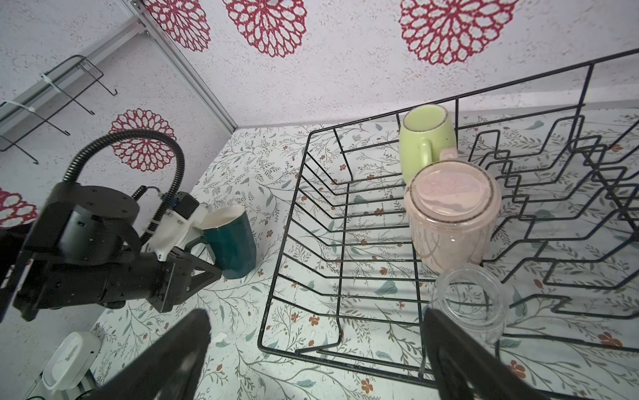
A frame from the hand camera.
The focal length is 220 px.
Q: Depth estimate for the yellow-green mug located at <427, 142>, please. Give it in inches.
A: 11.6
Q: How far does the tall pale pink mug located at <453, 222> sit from pixel <312, 14>, in inches?
A: 18.5
Q: Along the viewing direction, how far away is the tall pale pink mug located at <453, 222>, in inches?
A: 8.1
Q: Taking depth into account, what's the distance between the yellow-green mug located at <427, 142> and the dark teal mug located at <230, 242>, in inches?
A: 13.2
Q: What's the depth to pixel <485, 114>, in inches?
A: 16.9
Q: the camera and pixel <132, 184> less than 60 inches apart?
A: Yes
Q: If you measured straight from pixel <485, 114> to pixel <54, 202> with a ruler, what would you get, in inches?
A: 24.8
